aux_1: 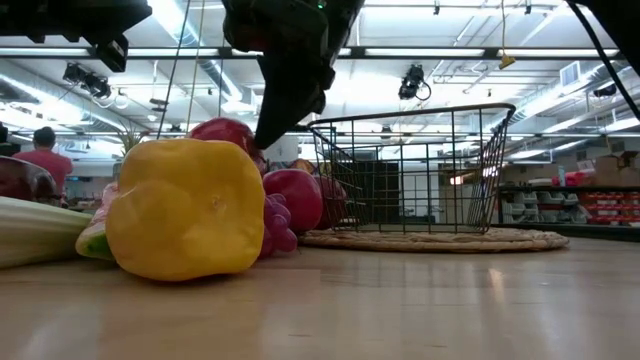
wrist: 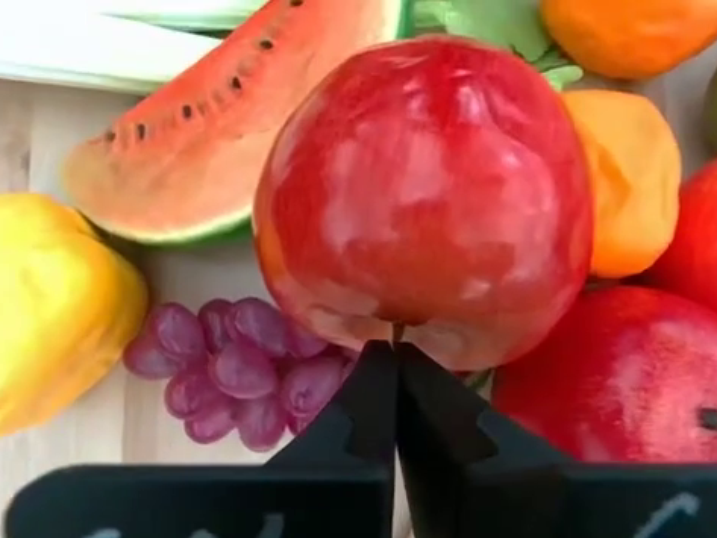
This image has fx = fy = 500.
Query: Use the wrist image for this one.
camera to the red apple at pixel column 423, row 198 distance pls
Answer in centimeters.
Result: 8.8
